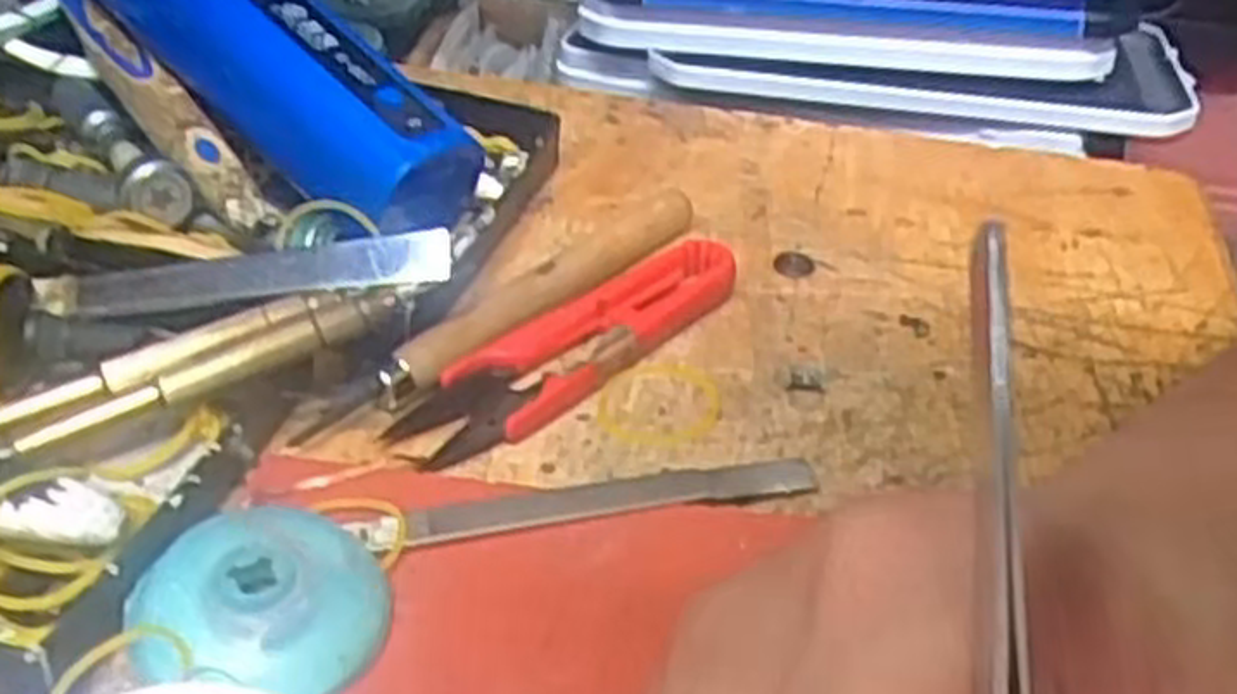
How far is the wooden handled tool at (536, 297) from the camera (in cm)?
31.5
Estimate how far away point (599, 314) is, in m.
0.296
